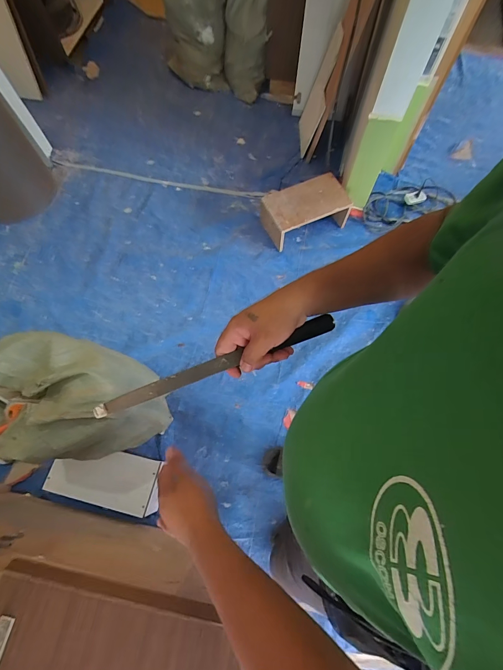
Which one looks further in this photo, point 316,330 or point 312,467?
point 316,330

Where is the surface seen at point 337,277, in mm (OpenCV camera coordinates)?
(111, -75, 420)

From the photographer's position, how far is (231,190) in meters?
1.731

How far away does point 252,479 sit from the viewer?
125.5cm

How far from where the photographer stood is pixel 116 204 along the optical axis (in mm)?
1741

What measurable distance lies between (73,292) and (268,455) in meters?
1.172

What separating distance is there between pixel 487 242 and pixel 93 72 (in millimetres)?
2774

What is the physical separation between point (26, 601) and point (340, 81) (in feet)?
6.318

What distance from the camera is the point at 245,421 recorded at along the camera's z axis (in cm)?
132.1

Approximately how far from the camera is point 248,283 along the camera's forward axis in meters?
1.548

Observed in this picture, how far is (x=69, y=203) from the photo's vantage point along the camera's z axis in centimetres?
174.9

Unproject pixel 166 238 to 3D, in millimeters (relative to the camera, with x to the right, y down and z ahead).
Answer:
(-428, -487, 1634)

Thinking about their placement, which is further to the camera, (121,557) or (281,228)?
(281,228)

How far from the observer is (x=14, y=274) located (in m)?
1.581

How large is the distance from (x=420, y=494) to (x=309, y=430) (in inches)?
5.90

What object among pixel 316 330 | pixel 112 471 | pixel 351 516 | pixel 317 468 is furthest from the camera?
pixel 112 471

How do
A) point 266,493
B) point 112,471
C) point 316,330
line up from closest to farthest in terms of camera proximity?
point 316,330 < point 112,471 < point 266,493

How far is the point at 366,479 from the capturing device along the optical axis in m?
0.254

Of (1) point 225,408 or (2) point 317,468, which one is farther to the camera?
(1) point 225,408

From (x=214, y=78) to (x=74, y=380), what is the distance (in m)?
1.918

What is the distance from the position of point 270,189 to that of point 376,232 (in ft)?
1.969

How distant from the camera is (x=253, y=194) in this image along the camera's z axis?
1.716 m

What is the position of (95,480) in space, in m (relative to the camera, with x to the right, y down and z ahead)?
(-0.528, 0.495, 1.099)
